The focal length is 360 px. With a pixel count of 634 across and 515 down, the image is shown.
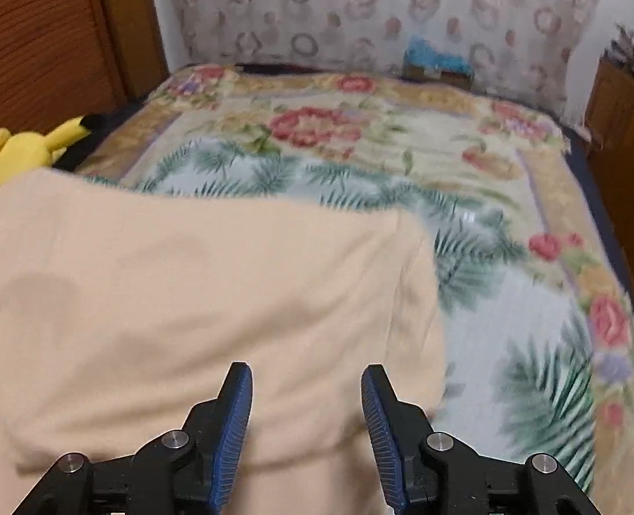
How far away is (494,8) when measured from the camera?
1.247 meters

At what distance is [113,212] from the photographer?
24.6 centimetres

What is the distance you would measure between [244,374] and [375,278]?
3.90 inches

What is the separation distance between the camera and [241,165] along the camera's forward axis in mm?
607

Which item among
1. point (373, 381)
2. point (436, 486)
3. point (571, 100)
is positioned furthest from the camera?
point (571, 100)

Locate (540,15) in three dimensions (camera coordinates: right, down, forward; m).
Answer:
(1.065, -1.168, 1.165)

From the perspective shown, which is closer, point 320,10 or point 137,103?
point 137,103

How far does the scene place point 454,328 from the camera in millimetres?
186

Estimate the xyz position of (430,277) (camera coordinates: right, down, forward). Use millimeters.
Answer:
(63, 11, 192)

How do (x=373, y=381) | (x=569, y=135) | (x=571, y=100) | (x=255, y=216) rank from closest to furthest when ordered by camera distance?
(x=373, y=381), (x=255, y=216), (x=569, y=135), (x=571, y=100)

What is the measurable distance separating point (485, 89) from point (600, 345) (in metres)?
1.542

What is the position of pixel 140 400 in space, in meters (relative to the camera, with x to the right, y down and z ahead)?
(-0.080, 0.064, 0.138)

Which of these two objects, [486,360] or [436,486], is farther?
[486,360]

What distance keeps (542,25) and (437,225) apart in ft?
5.125

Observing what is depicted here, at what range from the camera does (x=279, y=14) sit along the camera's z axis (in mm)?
1583

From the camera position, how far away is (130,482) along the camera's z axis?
5.6cm

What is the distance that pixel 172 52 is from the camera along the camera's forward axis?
1.851 m

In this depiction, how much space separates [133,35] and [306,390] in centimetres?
203.1

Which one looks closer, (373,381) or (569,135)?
(373,381)

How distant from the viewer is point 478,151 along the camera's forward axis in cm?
83.4

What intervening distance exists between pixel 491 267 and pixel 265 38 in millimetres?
1961

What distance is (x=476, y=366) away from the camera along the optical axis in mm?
170

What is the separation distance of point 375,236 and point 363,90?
101.2cm
